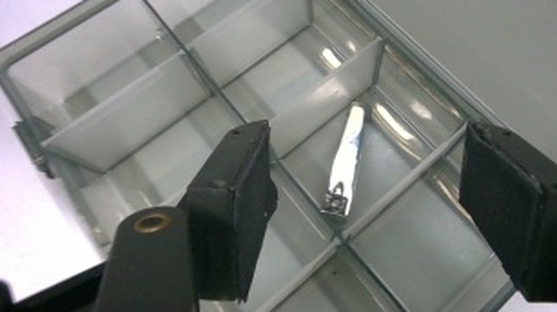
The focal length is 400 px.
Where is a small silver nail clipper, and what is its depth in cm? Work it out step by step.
Position in the image: (345, 158)
Opposite edges: (334, 214), (360, 106)
Span in pixels = √((360 − 334)² + (214 − 106)²) = 111 px
True span ≈ 5.2 cm
Distance from the camera = focal length × true span / span in pixels = 400 × 5.2 / 111 = 18.7 cm
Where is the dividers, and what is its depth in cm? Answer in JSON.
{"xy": [131, 122], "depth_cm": 16.8}
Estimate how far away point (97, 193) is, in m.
0.178
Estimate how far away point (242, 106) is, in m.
0.193
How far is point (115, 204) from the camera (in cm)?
17.7
